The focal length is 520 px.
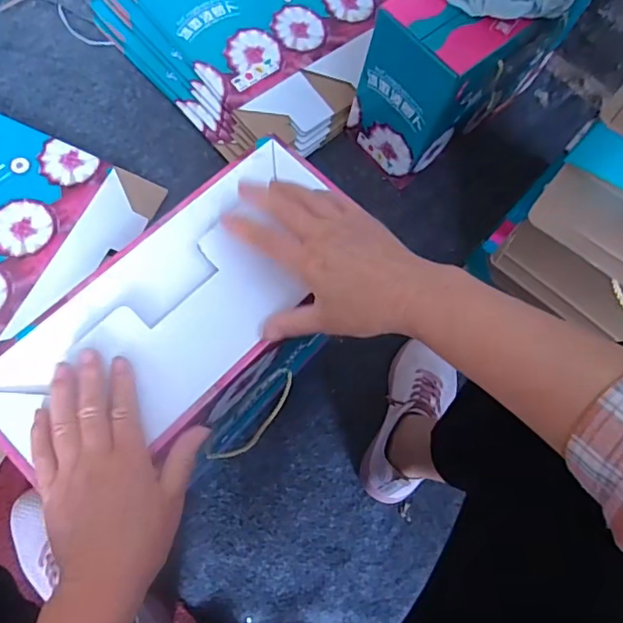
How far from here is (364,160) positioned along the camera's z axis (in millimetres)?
921

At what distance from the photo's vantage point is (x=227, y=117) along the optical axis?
87.0 centimetres

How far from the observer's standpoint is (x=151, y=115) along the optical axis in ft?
2.936

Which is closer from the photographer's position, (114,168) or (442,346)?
(442,346)

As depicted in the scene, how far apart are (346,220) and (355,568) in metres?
0.510

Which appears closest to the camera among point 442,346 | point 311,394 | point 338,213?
point 442,346

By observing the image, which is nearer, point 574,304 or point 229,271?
point 229,271

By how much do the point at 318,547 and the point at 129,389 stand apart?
1.442ft

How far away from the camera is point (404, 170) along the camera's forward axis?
0.863 metres

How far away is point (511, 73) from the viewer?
2.754ft

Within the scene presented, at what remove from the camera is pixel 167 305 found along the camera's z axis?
1.337 feet

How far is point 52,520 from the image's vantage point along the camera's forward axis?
0.328 meters

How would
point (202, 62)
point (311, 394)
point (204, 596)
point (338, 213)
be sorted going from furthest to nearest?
point (202, 62) > point (311, 394) > point (204, 596) > point (338, 213)

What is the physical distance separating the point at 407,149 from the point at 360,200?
12.5cm

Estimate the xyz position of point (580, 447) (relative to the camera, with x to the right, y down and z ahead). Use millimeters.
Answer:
(132, 67, 266)

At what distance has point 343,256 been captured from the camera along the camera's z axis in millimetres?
354

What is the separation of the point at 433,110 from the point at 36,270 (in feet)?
2.018

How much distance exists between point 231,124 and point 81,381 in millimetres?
628

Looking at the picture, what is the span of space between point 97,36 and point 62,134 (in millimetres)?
224

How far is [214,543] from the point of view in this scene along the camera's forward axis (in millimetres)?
680

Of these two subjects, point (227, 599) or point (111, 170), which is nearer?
point (227, 599)

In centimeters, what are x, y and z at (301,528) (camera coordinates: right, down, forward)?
(-1.4, 29.0, 70.1)

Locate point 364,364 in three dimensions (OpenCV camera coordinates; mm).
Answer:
(77, 79, 780)
